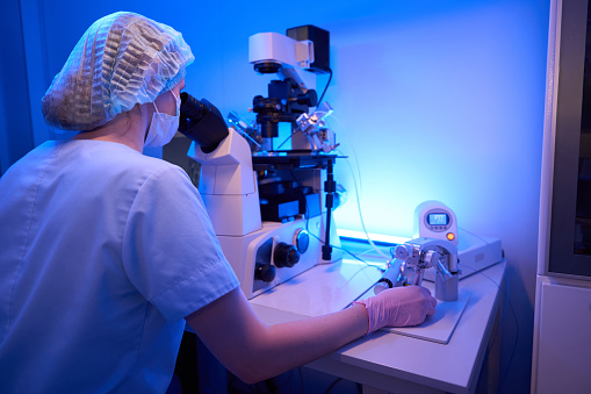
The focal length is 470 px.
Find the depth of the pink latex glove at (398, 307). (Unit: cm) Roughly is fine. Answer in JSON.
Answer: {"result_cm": 94}
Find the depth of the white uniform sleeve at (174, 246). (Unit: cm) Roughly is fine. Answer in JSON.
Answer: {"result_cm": 71}
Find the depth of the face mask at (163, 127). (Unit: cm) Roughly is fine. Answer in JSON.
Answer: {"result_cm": 93}
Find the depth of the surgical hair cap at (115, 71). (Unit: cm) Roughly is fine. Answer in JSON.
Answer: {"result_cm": 79}
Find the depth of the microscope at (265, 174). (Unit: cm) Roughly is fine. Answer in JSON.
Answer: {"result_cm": 129}
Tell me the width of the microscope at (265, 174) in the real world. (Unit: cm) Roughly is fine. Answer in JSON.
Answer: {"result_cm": 39}
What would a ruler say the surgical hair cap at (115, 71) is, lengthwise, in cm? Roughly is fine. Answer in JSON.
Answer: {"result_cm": 27}
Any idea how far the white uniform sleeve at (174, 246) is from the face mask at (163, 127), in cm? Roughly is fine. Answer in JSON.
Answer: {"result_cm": 32}
